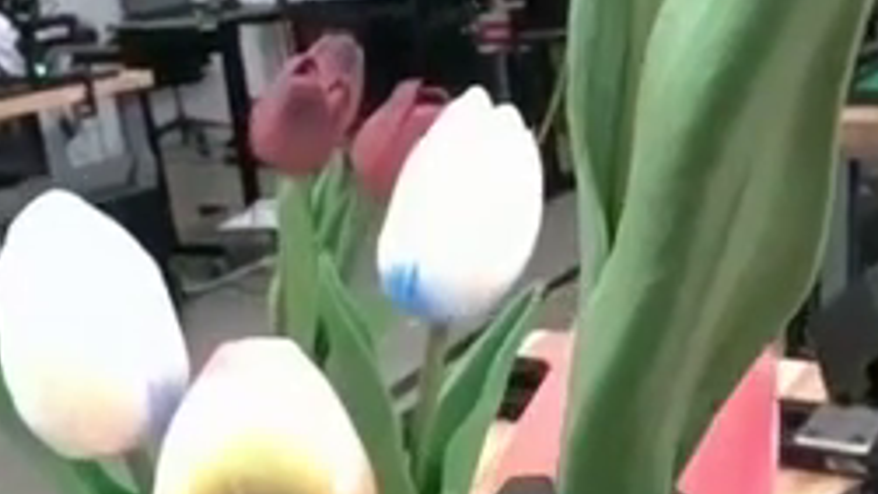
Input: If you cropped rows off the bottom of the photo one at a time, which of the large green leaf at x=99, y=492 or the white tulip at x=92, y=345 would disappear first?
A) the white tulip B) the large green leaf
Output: B
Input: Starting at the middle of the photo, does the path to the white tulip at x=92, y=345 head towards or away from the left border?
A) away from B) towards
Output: B
